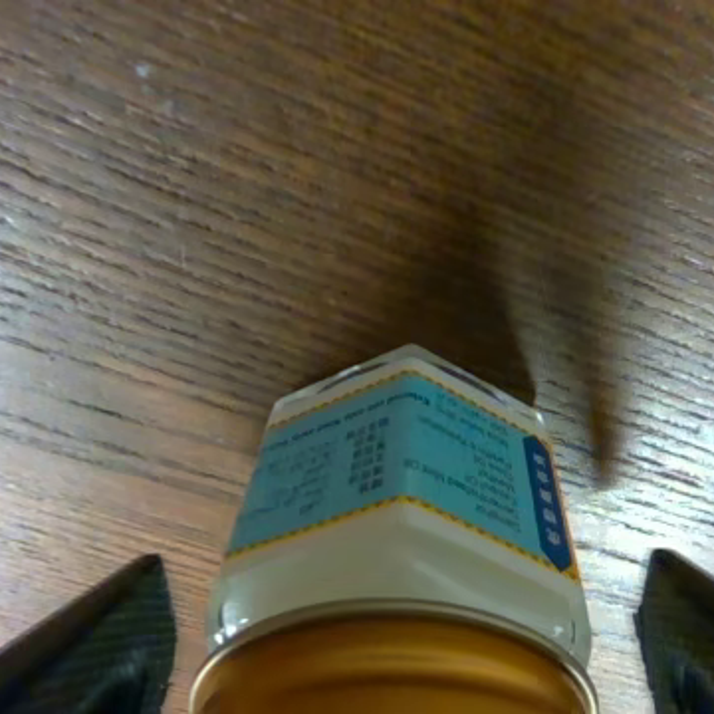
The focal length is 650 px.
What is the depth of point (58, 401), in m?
0.099
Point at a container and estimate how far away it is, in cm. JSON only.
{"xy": [399, 603], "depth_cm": 5.5}
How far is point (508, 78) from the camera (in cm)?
7.2
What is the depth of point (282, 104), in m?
0.075
